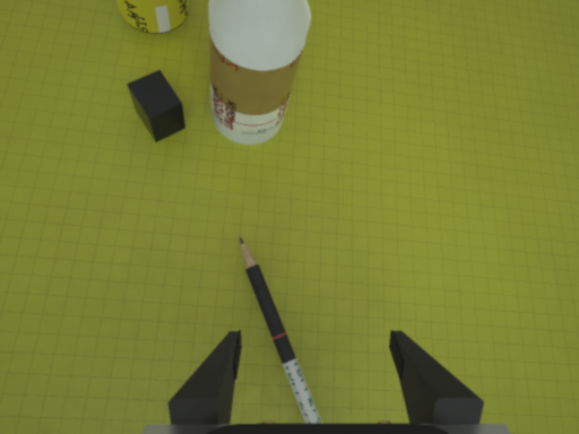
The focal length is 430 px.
Q: Need depth of the bottle at x=253, y=63 from the camera. Roughly is fine. Use a full sentence.
A: The camera is separated from the bottle at x=253, y=63 by 230 mm.
Q: Need depth of the spot at pixel x=104, y=96 from the camera. Roughly is fine. Use a full sentence.
A: The camera is separated from the spot at pixel x=104, y=96 by 312 mm.
Q: Need depth of the pencil at x=281, y=339 from the camera. Roughly is fine. Use a full sentence.
A: The camera is separated from the pencil at x=281, y=339 by 271 mm.
Q: Need depth of the block at x=157, y=105 from the camera. Roughly is fine. Use a full sentence.
A: The camera is separated from the block at x=157, y=105 by 280 mm.
Q: Need depth of the spot at pixel x=197, y=37 from the camera. Roughly is fine. Use a full sentence.
A: The camera is separated from the spot at pixel x=197, y=37 by 340 mm.
Q: Need depth of the spot at pixel x=342, y=58 from the camera. Roughly is fine. Use a full sentence.
A: The camera is separated from the spot at pixel x=342, y=58 by 356 mm.
